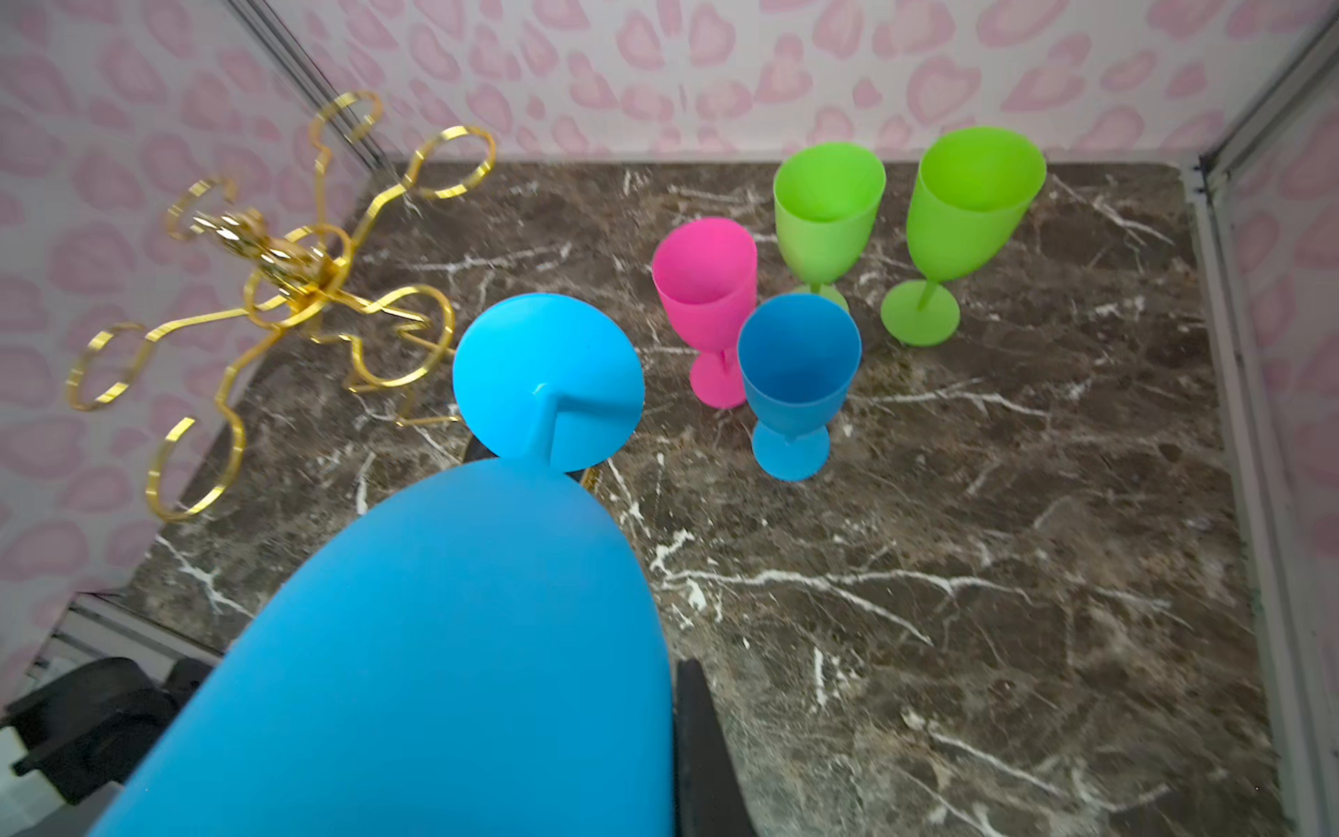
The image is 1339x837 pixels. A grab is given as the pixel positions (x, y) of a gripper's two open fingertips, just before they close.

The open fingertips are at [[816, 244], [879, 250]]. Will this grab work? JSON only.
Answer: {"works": false, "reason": "finger_hits_object"}

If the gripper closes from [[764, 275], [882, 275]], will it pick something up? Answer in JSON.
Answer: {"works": false, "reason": "misses"}

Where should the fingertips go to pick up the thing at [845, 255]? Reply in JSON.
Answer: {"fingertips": [[767, 244], [882, 241]]}

